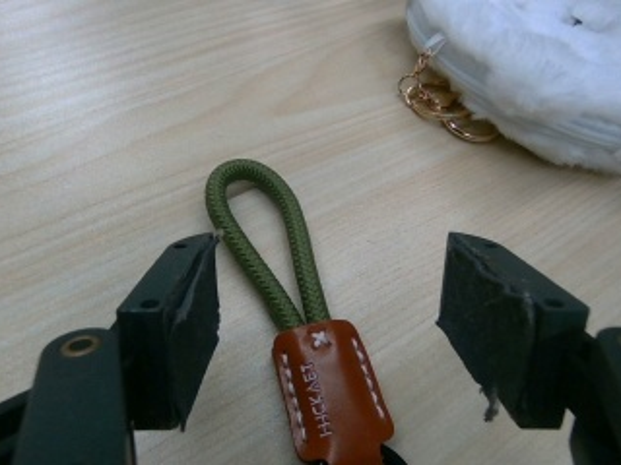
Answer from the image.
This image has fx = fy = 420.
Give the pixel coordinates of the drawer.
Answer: I can't find the drawer in this picture.
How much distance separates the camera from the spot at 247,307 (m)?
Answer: around 0.127 meters
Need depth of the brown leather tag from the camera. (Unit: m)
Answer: around 0.107 meters
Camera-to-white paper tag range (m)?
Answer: I can't tell, because I don't see any white paper tag.
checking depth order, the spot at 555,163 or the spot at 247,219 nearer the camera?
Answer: the spot at 247,219
